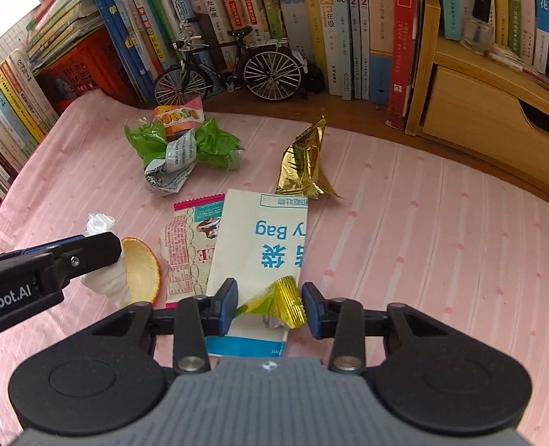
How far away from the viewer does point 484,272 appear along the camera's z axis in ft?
0.487

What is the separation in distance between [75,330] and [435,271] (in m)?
0.296

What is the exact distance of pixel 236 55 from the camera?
23.9 centimetres

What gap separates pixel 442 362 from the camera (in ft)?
0.163

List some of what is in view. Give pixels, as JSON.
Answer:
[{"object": "small gold-green foil wrapper", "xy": [278, 301]}]

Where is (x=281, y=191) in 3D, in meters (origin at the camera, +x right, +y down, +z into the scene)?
(0.005, -0.024, 0.204)

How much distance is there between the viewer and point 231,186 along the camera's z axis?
22.1cm

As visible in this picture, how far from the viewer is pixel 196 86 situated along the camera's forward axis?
0.271 m

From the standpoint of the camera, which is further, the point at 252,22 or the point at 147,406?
the point at 252,22

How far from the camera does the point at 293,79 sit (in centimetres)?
25.2

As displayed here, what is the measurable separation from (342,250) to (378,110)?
162mm

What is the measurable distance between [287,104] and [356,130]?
8.2 centimetres

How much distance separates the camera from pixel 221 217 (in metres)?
0.180

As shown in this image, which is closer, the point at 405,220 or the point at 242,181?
the point at 405,220

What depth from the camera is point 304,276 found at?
0.571ft

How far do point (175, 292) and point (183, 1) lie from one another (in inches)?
11.36

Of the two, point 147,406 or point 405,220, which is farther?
point 405,220

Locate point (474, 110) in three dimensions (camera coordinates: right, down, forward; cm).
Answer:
(16.5, -9.2, 16.1)
